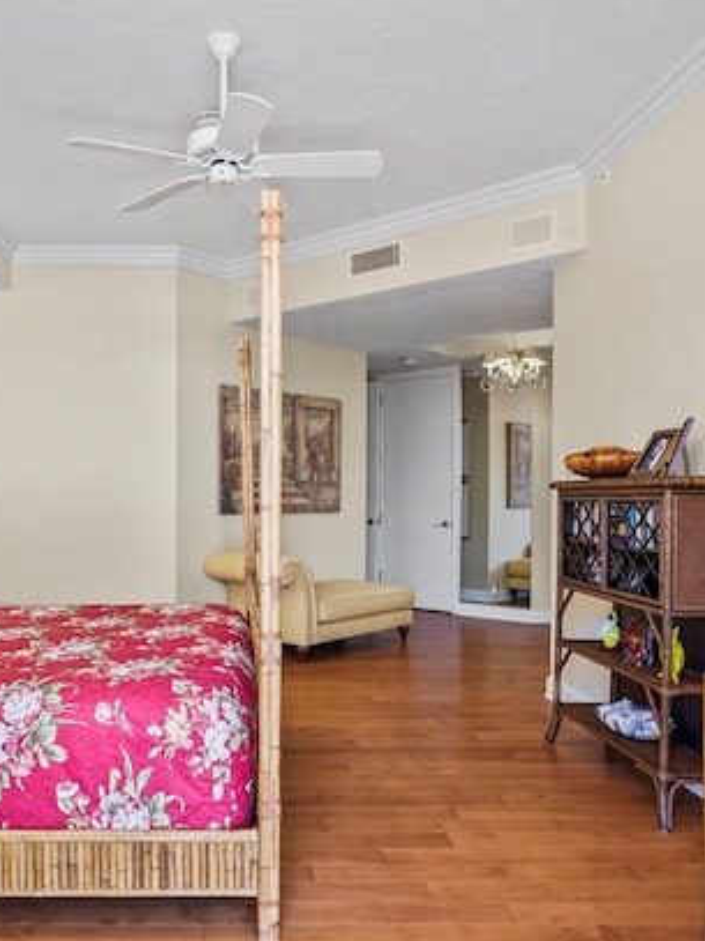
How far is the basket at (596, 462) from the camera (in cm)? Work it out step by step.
Opposite edges: (564, 464), (639, 458)
True size ≈ 31.5 cm
Size in pixels = √((639 - 564)² + (464 - 458)²) = 75 px
Focal length ≈ 790 px
Depth = focal length · true size / size in pixels = 790 · 31.5 / 75 = 331.8 cm
